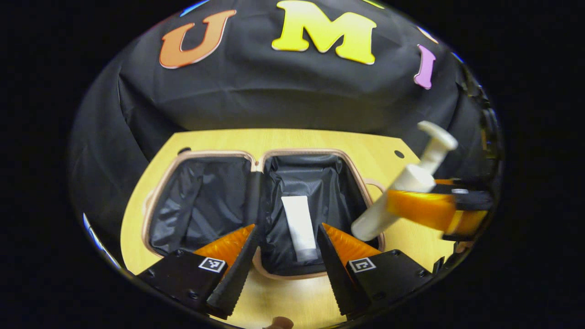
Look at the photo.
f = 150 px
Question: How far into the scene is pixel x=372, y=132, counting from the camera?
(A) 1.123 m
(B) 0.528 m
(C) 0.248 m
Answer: B

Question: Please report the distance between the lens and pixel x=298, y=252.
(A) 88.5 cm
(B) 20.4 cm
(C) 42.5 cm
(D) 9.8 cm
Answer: B

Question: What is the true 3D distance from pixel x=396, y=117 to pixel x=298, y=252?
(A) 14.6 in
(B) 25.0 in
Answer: B

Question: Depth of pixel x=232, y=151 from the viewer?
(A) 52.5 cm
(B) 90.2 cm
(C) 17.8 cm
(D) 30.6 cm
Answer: D

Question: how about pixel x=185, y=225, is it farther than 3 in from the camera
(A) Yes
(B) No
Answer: A

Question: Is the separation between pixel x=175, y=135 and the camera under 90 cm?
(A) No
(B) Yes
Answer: B

